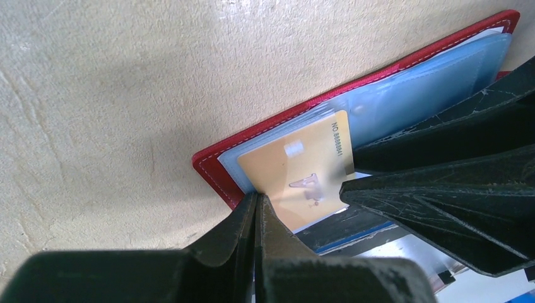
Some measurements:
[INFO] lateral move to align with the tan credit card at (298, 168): 0.022 meters right
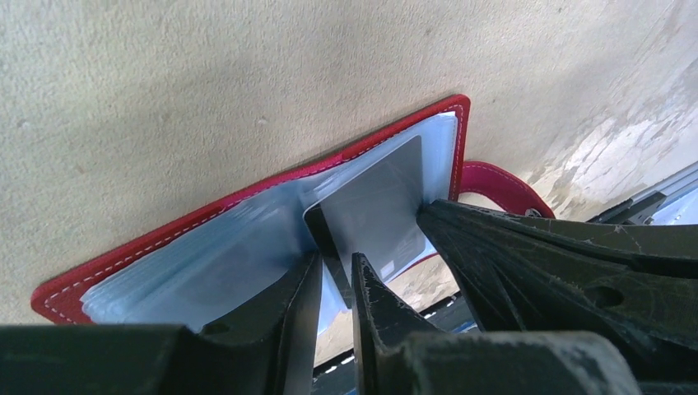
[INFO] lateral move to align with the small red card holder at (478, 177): 0.071 meters right
